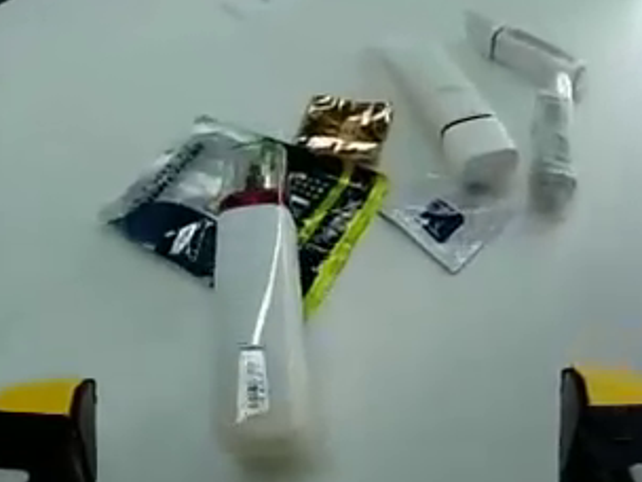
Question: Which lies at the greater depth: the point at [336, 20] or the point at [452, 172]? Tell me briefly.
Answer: The point at [336, 20], it's more distant.

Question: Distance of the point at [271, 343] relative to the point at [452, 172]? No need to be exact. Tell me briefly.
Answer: Just about 16 cm.

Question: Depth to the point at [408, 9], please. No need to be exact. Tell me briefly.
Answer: It's roughly 43 cm from the lens.

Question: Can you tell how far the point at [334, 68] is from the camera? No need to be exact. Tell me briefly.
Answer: It's roughly 37 cm from the lens.

